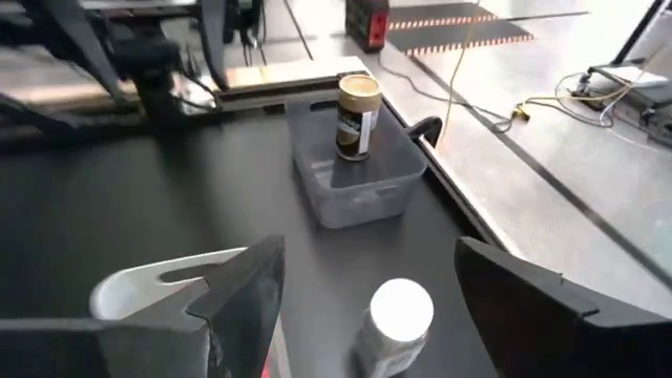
Say the depth of the surface at 366,138.
roughly 53.7 cm
Using depth, how far is the surface at 139,252 from the surface at 196,206?
roughly 9.1 cm
Next, the distance between the surface at 366,138 and the surface at 412,152.
roughly 10.4 cm
Next, the distance between the surface at 401,308 and the surface at 468,322.
roughly 15.6 cm
What's the range from the camera to the surface at 412,152?
roughly 45.4 cm
How far away from the viewer does the surface at 468,322 sit?
roughly 36.7 cm
Estimate the distance between the camera and the surface at 560,62.
roughly 205.1 cm
Judging by depth only, is the surface at 139,252 nearer to the viewer than the surface at 401,308? Return a boolean.
false
